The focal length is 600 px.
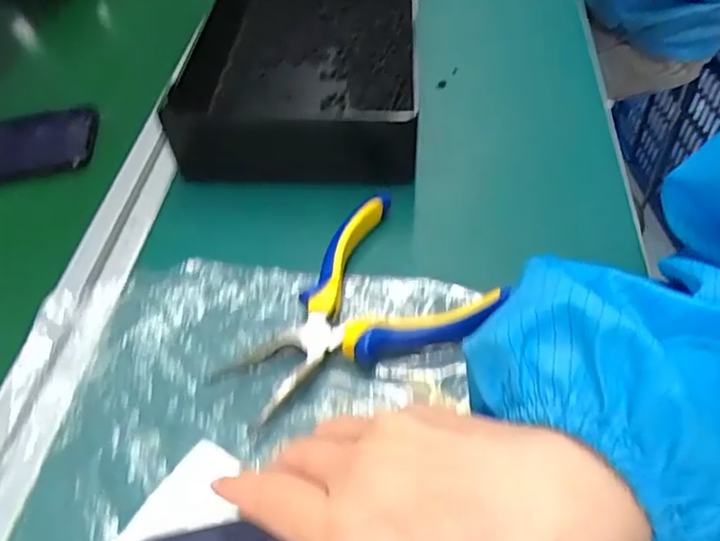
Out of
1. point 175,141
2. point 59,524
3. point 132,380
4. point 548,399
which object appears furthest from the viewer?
point 175,141

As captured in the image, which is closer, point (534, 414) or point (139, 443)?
point (534, 414)

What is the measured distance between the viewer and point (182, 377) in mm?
308

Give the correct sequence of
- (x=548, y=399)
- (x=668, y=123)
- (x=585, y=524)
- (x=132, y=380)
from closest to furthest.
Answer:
(x=585, y=524) < (x=548, y=399) < (x=132, y=380) < (x=668, y=123)

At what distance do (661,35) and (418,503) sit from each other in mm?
817

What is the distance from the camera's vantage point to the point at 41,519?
26.8cm

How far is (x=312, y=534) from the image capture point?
0.642 feet

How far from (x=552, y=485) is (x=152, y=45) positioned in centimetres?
174.5

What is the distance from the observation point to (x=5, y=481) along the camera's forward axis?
0.278 meters

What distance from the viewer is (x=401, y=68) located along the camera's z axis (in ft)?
1.404

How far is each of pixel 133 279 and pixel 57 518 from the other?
0.421 feet

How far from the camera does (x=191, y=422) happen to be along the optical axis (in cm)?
29.3

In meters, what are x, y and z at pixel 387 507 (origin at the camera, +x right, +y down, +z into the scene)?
(0.008, 0.072, 0.188)

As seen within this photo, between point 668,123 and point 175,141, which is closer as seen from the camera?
point 175,141

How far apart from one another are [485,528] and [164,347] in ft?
0.656

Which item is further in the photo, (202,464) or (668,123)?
(668,123)

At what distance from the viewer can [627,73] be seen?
33.43 inches

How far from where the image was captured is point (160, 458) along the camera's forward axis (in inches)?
11.13

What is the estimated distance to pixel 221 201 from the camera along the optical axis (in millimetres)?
397

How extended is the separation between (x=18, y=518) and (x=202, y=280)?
142 millimetres

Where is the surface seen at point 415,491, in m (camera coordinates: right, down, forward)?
(0.017, 0.068, 0.190)

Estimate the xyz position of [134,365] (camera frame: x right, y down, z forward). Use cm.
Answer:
(-11.7, 4.9, 31.3)

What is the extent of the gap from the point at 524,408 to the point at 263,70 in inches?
13.93
